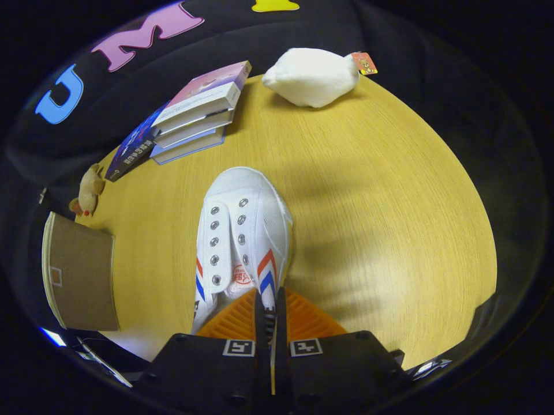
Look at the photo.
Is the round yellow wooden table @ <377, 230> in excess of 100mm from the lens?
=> yes
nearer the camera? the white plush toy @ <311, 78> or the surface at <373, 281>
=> the surface at <373, 281>
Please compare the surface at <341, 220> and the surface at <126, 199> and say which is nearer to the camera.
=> the surface at <341, 220>
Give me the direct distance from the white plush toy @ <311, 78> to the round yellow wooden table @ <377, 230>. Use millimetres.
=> about 258mm
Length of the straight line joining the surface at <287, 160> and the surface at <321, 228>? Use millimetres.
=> about 121mm
